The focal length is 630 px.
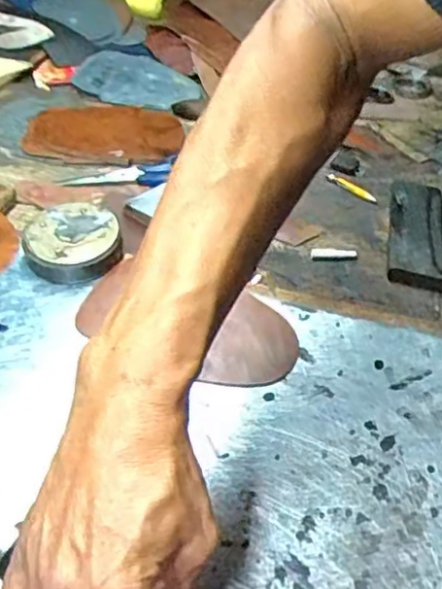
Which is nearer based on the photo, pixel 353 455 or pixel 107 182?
pixel 353 455

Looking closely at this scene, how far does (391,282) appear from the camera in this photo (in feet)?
1.804

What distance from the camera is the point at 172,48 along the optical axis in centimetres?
86.3

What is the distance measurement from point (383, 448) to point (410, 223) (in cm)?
26.8

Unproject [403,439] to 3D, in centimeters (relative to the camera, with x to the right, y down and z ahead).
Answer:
(11.8, 9.3, 40.8)

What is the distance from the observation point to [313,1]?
1.006 feet

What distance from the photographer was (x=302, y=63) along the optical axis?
0.310 metres

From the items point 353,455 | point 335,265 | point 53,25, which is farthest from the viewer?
point 53,25

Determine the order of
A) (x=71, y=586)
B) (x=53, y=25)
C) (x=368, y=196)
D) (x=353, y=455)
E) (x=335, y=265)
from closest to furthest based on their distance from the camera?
1. (x=71, y=586)
2. (x=353, y=455)
3. (x=335, y=265)
4. (x=368, y=196)
5. (x=53, y=25)

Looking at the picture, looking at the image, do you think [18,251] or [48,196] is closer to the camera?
[18,251]

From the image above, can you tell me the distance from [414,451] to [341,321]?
114 mm

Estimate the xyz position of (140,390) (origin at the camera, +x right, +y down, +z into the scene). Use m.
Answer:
(-0.035, 0.042, 0.280)

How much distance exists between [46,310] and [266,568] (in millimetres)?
251

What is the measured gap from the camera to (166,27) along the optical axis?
0.904m

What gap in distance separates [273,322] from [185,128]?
0.332 m

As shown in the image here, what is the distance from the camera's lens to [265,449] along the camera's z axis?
0.406 m

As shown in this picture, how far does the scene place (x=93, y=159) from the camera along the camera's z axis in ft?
2.176

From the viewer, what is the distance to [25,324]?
0.480 metres

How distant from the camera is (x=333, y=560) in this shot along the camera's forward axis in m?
0.358

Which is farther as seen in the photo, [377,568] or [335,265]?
[335,265]

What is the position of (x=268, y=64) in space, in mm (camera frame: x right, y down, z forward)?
(24, -115, 311)

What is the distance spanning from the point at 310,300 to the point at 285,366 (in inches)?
2.72
